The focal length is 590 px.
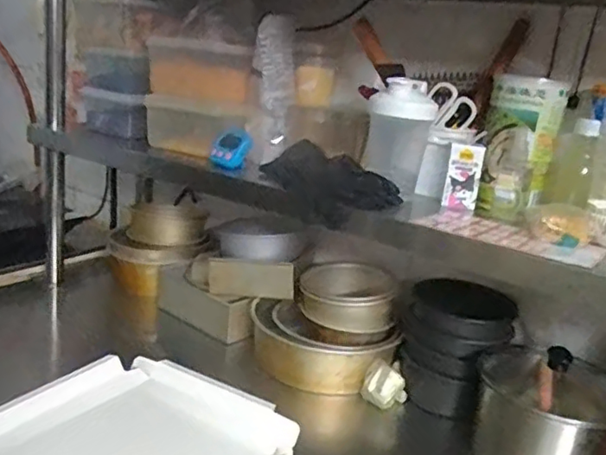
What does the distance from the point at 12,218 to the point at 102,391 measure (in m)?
0.77

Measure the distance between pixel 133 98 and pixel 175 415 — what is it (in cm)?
57.6

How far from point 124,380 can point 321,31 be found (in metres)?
0.65

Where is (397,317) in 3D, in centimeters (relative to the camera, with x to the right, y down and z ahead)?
(15.5, 14.9, 97.3)

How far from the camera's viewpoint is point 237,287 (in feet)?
3.43

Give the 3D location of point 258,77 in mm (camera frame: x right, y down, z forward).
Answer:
(-71, -240, 946)

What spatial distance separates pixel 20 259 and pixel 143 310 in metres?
0.29

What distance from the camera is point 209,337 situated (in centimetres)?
107.7

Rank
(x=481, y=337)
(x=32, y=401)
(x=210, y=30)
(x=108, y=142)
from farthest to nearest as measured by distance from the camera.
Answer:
(x=108, y=142) > (x=210, y=30) > (x=481, y=337) > (x=32, y=401)

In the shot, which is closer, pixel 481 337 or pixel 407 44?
pixel 481 337

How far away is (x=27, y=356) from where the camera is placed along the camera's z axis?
48.70 inches

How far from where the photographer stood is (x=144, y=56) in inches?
39.80

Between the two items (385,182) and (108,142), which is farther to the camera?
(108,142)

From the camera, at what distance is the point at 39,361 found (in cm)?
125.4

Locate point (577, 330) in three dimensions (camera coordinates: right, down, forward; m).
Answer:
(0.403, 0.152, 0.869)

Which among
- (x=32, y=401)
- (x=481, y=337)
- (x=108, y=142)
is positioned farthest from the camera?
(x=108, y=142)

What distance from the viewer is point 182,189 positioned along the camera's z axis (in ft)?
4.21

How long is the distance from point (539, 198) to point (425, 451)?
39.8 centimetres

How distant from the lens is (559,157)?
2.656ft

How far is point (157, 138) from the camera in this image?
1007 mm

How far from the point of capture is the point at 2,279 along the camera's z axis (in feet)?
3.85

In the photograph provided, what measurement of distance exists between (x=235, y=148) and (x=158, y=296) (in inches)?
15.86

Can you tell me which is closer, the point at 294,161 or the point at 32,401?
the point at 32,401
